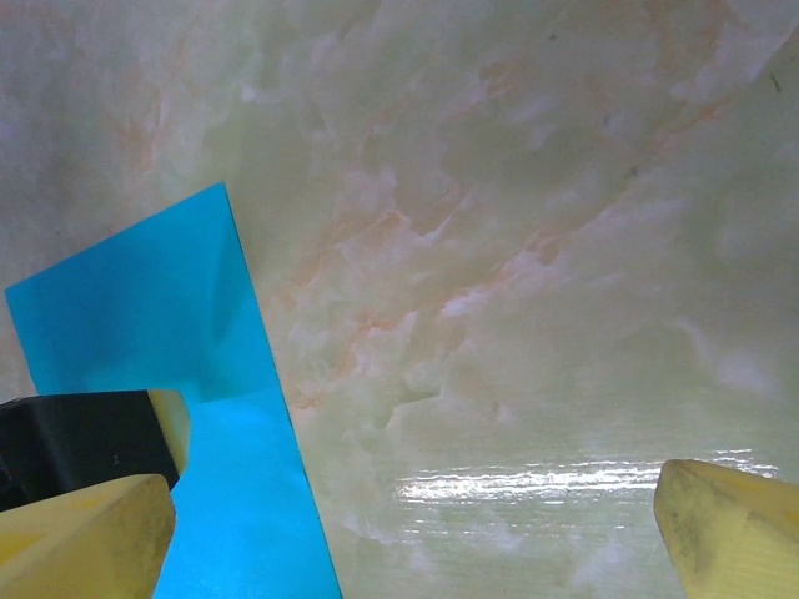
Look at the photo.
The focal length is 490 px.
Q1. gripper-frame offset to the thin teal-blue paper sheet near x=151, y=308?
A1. 0.119m left, 0.026m down, 0.134m forward.

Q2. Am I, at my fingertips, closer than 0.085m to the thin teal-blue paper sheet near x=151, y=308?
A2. No.

